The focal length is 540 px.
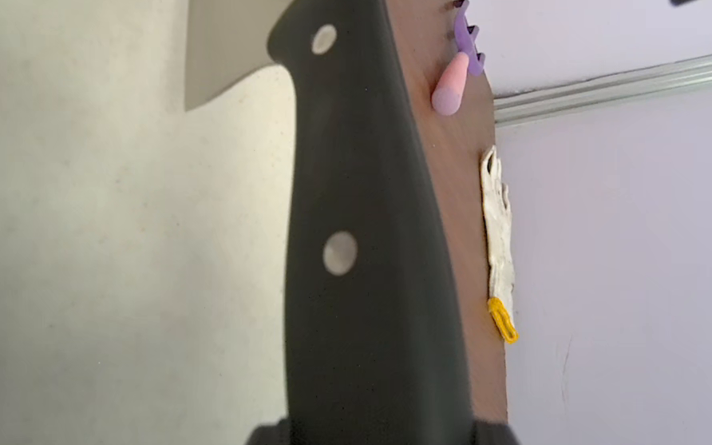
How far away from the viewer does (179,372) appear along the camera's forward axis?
0.583 ft

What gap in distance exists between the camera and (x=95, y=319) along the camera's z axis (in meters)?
0.150

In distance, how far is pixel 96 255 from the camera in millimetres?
150

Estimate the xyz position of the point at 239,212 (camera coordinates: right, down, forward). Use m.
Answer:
(-0.045, -0.005, 0.210)

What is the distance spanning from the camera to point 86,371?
0.147 meters

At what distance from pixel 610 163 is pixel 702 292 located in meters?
0.196

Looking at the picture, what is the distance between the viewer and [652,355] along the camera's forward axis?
663mm

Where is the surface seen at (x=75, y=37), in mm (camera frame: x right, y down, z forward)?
(-78, -48, 144)

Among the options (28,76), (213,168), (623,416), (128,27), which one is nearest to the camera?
(28,76)

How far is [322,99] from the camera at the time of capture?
4.11 inches

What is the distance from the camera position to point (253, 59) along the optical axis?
148 mm

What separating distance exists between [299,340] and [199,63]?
0.116 metres

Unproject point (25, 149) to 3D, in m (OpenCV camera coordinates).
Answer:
(-0.082, -0.017, 0.132)

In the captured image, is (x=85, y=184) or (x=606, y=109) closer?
(x=85, y=184)

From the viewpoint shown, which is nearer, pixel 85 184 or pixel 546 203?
pixel 85 184

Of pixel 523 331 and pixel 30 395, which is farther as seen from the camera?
pixel 523 331

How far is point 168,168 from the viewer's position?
0.176m

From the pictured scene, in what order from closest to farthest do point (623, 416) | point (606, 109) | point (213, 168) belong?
point (213, 168)
point (623, 416)
point (606, 109)

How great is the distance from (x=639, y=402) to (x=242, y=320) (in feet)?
1.944

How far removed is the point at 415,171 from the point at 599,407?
0.659 metres

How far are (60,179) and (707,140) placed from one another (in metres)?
0.820

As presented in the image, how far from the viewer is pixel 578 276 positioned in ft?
2.396

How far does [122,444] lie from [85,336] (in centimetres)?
3.0
